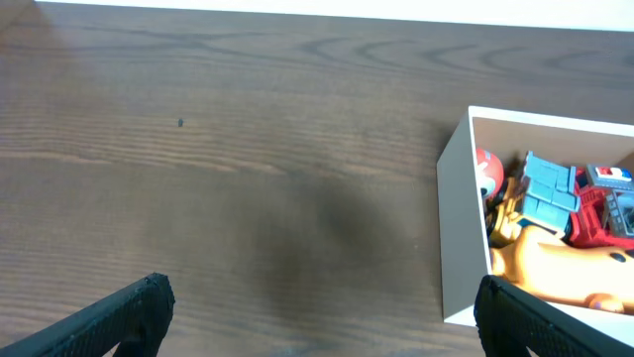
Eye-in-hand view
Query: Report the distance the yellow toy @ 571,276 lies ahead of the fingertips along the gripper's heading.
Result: Roughly 5 in ahead of the tips.
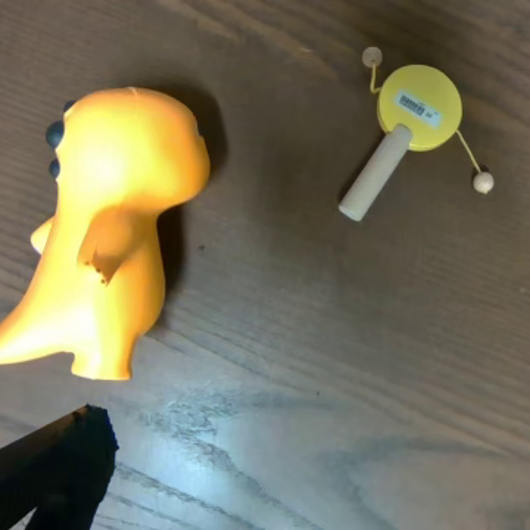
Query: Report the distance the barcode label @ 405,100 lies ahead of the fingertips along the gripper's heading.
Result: Roughly 9 in ahead of the tips.
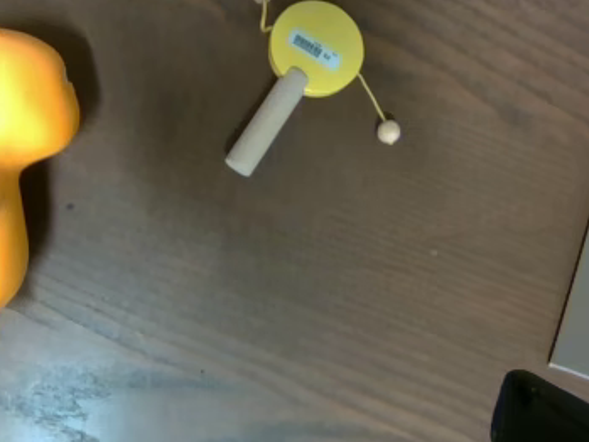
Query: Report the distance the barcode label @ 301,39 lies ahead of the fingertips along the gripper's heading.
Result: Roughly 9 in ahead of the tips.
